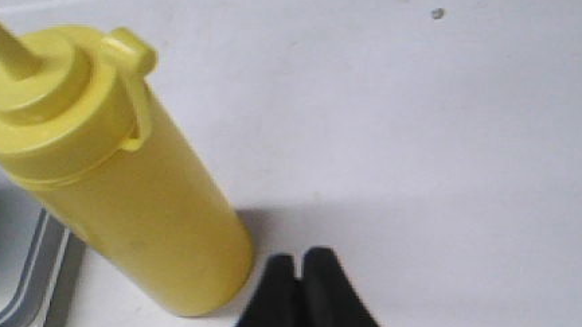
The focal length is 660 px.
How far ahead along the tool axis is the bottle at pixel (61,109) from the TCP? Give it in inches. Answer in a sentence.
In the gripper's forward direction, the gap from the tips to the bottle at pixel (61,109) measures 4.3 inches.

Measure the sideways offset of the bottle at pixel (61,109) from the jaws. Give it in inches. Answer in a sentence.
The left/right displacement of the bottle at pixel (61,109) relative to the tool tip is 3.3 inches to the left.

